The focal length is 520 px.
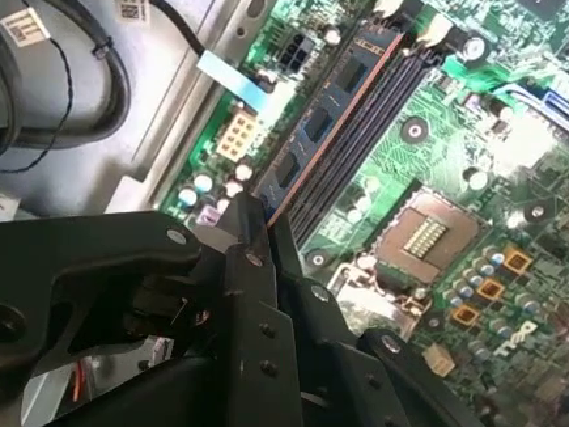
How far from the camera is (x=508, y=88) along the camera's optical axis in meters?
0.215

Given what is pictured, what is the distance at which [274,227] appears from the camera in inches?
5.88

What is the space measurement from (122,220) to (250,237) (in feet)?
0.128

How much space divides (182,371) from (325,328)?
0.038m

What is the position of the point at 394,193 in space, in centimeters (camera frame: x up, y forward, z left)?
(0.9, 24.6, -5.0)

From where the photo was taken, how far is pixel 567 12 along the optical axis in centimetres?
21.9

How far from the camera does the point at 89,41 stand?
21.9 cm

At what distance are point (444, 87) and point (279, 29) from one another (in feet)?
0.240

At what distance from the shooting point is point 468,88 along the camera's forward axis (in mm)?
229

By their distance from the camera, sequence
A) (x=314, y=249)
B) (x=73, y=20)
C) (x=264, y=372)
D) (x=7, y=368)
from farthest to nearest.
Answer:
(x=314, y=249) → (x=73, y=20) → (x=264, y=372) → (x=7, y=368)

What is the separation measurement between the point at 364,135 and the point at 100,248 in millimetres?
157

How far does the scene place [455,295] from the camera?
0.267m

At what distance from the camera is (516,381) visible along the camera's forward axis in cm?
30.0

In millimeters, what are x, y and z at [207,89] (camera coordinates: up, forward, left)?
(54, 229, 34)

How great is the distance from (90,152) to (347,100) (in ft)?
0.453

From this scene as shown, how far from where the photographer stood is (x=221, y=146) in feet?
0.720

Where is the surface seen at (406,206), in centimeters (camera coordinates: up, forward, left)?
(0.3, 24.7, -5.6)

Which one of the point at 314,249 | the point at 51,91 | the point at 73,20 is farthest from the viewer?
the point at 314,249

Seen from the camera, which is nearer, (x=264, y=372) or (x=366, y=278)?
(x=264, y=372)

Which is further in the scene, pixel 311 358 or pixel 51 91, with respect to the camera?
pixel 51 91

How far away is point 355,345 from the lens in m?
0.111

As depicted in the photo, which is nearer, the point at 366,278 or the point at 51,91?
the point at 51,91

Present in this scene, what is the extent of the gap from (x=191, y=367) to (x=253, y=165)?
15.0 cm
